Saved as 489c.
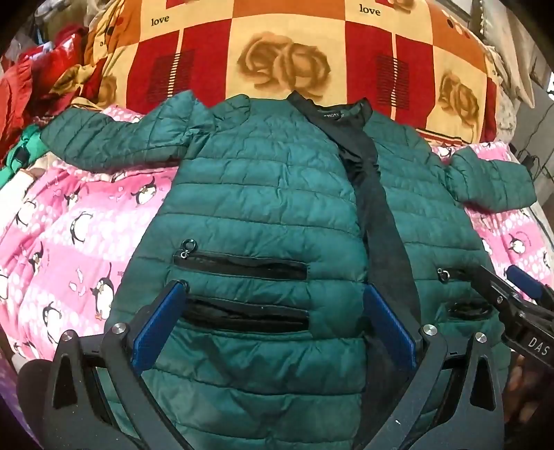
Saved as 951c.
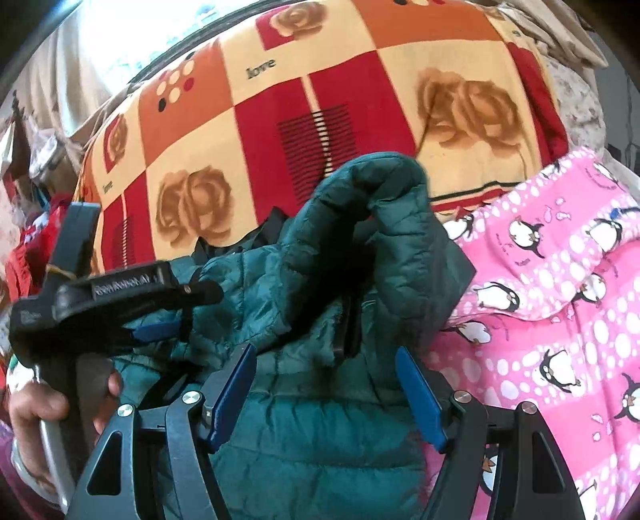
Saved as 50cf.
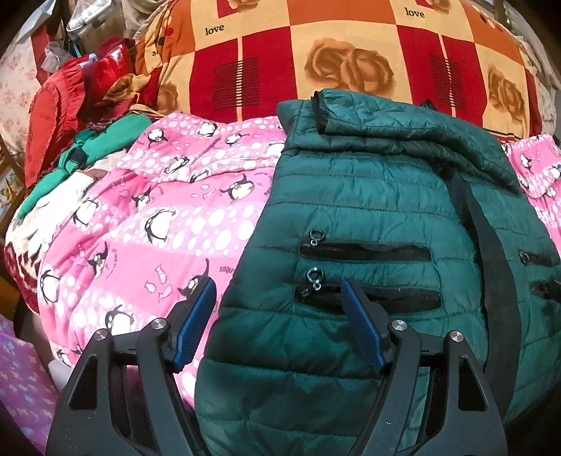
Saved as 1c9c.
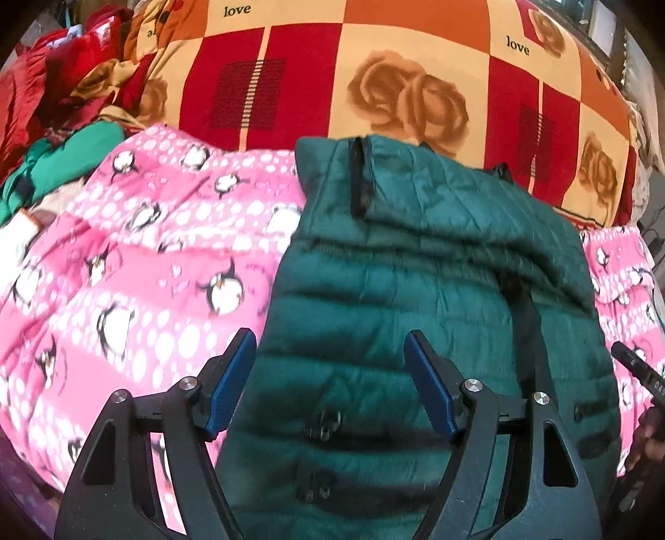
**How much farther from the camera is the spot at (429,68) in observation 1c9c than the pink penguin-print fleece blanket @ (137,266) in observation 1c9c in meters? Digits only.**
0.075

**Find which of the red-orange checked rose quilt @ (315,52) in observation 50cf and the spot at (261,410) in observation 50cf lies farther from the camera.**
red-orange checked rose quilt @ (315,52) in observation 50cf

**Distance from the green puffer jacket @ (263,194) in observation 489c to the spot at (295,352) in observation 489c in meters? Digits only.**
0.151

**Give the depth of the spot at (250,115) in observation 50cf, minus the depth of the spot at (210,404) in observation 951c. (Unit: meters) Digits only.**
0.371

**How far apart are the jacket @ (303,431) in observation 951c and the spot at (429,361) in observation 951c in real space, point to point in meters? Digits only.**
0.117

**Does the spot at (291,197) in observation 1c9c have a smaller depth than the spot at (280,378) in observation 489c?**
No.

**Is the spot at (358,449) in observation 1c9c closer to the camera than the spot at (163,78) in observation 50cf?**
Yes.

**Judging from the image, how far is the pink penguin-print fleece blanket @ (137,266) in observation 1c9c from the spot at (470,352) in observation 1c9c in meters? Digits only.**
0.321

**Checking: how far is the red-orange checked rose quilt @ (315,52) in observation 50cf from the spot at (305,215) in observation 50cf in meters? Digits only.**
0.424

